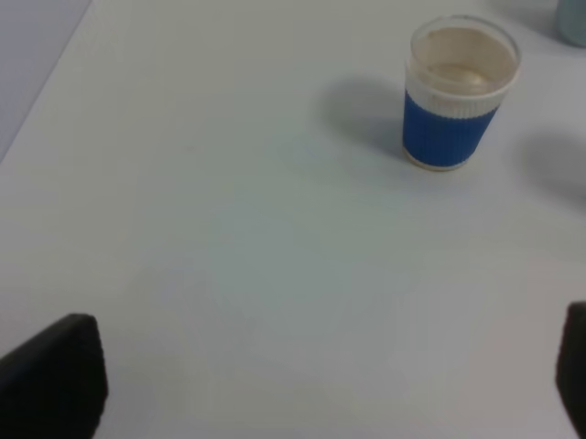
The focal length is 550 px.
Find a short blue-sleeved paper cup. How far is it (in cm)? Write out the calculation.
Location: (462, 66)
Endpoints: (406, 84), (501, 102)
Size in pixels = sqrt((501 - 406)**2 + (102 - 84)**2) = 97 px
Physical size ~ 6.2 cm
Depth = focal length * physical size / size in pixels = 550 * 6.2 / 97 = 35.2 cm
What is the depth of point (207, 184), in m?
0.429
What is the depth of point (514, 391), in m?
0.332
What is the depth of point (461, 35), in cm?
37.6
